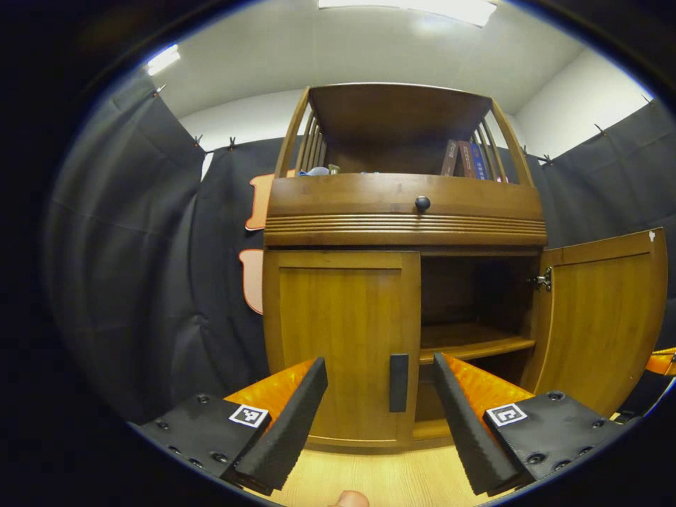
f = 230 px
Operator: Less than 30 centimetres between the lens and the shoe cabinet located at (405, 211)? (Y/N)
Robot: N
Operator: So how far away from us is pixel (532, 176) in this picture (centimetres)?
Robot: 89.1 centimetres
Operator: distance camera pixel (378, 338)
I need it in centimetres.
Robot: 36.6 centimetres
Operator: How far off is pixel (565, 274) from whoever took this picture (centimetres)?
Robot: 24.8 centimetres
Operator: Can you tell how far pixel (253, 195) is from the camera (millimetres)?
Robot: 1024 millimetres
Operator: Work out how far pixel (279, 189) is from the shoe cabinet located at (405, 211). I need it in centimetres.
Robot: 25.0 centimetres
